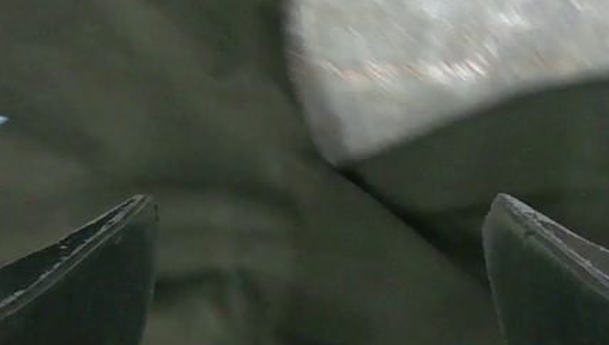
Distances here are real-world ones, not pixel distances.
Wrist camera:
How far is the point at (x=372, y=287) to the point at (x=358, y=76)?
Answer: 7.3 cm
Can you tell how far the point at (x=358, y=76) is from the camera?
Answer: 21.3 cm
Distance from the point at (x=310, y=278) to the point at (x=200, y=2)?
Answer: 10.3 cm
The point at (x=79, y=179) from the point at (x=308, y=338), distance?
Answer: 10.1 cm
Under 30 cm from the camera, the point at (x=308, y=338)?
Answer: yes
